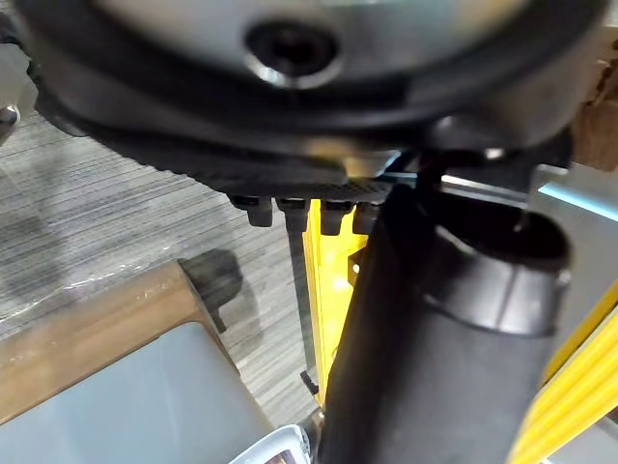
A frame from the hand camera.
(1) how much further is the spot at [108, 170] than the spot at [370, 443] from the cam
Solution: roughly 51.7 centimeters
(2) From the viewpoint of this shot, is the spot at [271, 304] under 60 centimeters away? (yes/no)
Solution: no
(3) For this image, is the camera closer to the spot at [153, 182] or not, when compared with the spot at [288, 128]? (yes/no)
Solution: no
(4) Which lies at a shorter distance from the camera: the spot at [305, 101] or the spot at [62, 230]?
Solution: the spot at [305, 101]
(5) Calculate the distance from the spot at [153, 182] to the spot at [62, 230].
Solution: roughly 19.5 centimeters
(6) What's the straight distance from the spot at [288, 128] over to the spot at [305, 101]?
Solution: roughly 0.5 centimeters
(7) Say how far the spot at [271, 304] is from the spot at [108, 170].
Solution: roughly 73.8 centimeters
